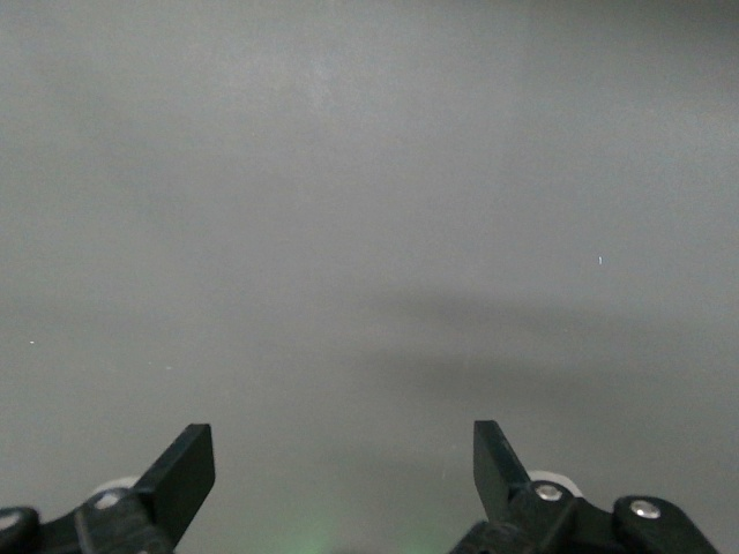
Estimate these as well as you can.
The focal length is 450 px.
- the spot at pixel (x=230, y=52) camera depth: 48.9 cm
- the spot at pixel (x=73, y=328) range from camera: 57.9 cm
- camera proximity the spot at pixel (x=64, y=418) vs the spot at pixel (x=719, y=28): the spot at pixel (x=719, y=28)
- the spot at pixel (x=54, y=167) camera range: 53.3 cm
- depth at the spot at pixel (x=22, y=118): 52.2 cm
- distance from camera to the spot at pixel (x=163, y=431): 60.4 cm
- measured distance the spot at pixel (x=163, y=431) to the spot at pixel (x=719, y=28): 79.7 cm
